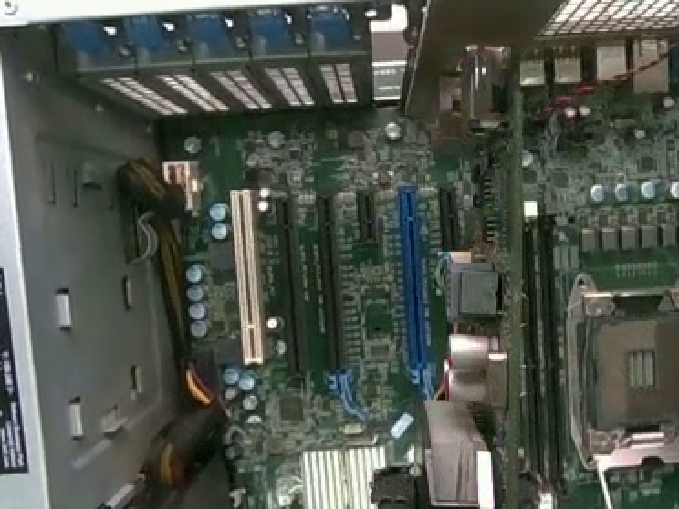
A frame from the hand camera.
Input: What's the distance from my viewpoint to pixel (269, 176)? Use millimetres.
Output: In camera coordinates, pixel (269, 176) has a depth of 369 millimetres.
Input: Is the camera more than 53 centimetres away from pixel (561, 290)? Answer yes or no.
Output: no
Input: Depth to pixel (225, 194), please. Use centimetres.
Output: The camera sees pixel (225, 194) at a depth of 37.0 centimetres.
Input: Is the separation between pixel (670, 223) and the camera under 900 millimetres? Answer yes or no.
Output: yes
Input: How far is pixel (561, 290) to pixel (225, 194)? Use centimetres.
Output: distance from pixel (561, 290) to pixel (225, 194) is roughly 17.8 centimetres
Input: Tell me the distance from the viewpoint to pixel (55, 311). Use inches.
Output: From the lens, pixel (55, 311) is about 9.8 inches away.
